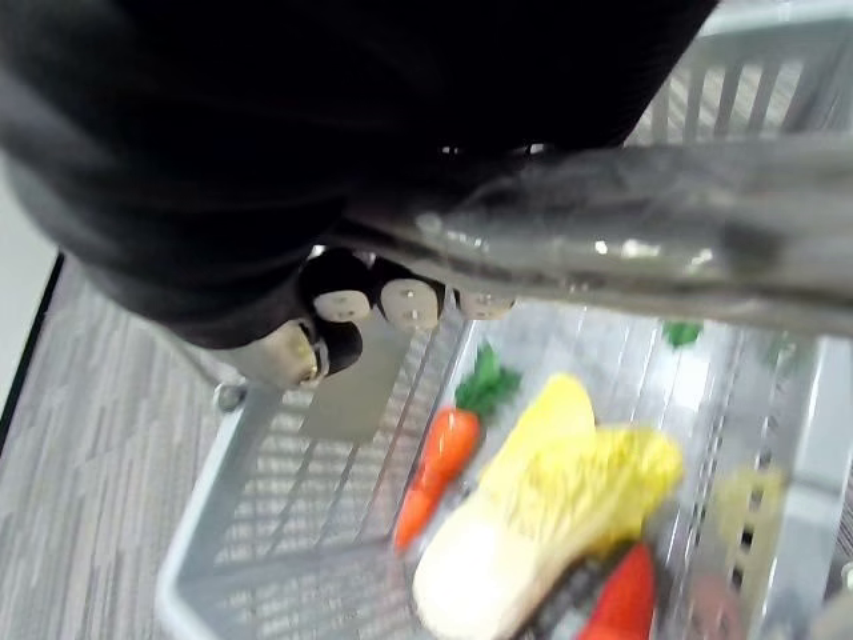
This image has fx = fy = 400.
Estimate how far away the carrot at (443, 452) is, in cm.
33.4
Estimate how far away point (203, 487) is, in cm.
22.5
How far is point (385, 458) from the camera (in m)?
0.330
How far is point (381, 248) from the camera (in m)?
0.081
